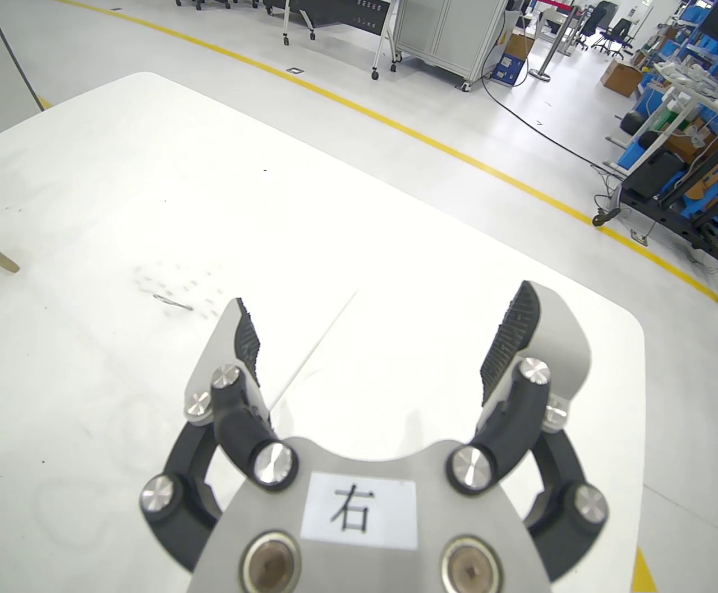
distance from camera to the surface at <180, 35>, in feet? -> 7.7
Does the surface at <132, 375> fall at a range of less than 2 ft from the camera? Write 1 for yes and 0 for no. -> 1
In the actual world, the surface at <644, 105> is how far from the surface at <132, 375>, in feet? -> 14.5
Please estimate how far the surface at <361, 140> lies from the surface at <337, 299>. Give it in feet. -> 5.8
The surface at <182, 48> to the surface at <180, 35>, how far, in feet? -> 1.3
In terms of distance from the camera, does the surface at <643, 17> exceed the surface at <644, 105>? Write 1 for yes and 0 for no. -> 1
What's the z-distance of the surface at <337, 299> from the camera, in feet? -> 1.0
Tell me the distance between the camera and the surface at <361, 140>. Give it in feet. -> 5.8
